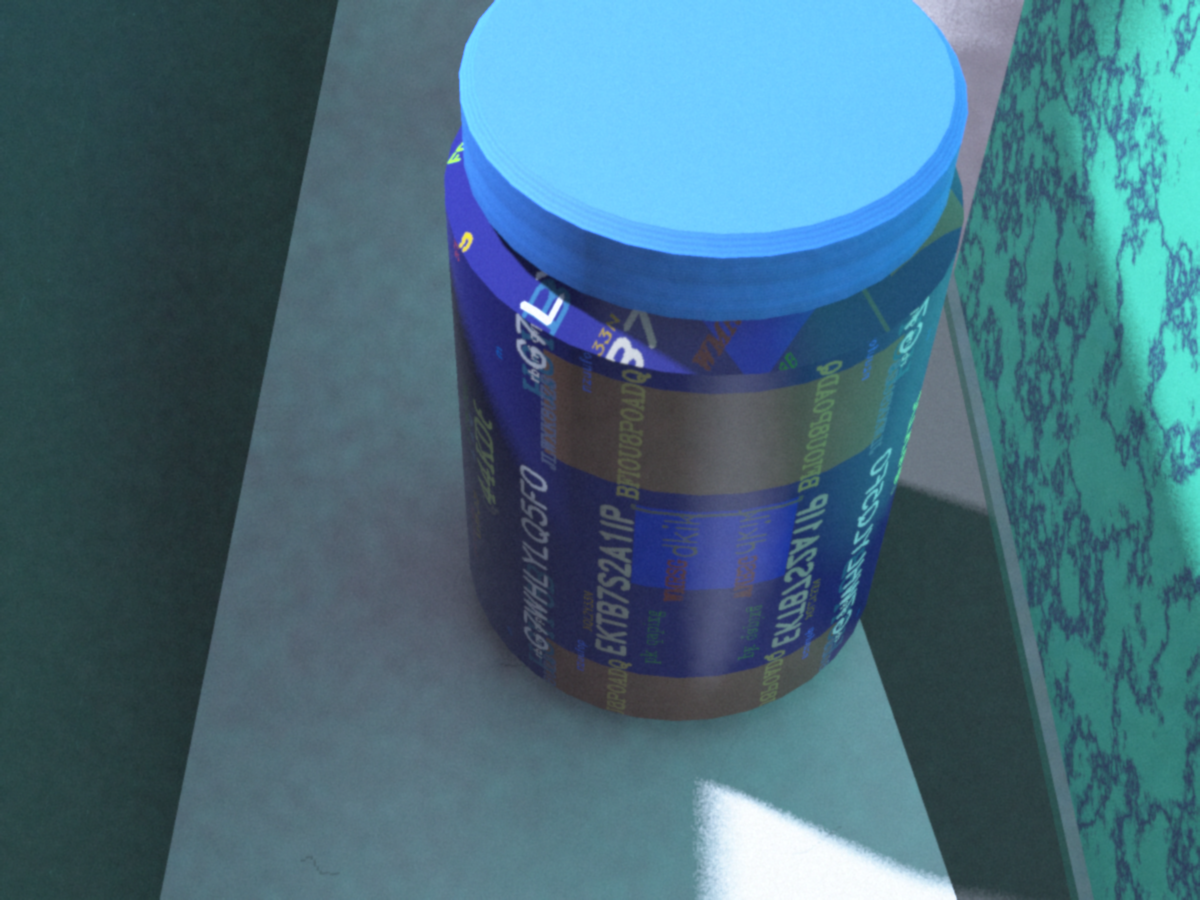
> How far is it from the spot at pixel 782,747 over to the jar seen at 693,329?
10.0 centimeters
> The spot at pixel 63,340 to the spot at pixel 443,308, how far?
14.3 centimeters
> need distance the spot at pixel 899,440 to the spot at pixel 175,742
12.5 centimeters
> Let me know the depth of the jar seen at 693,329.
21.3 centimeters
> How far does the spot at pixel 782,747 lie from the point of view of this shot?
28.6 centimeters
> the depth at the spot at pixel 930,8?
169.6 centimeters
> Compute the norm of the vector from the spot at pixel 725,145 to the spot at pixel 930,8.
157.2 centimeters
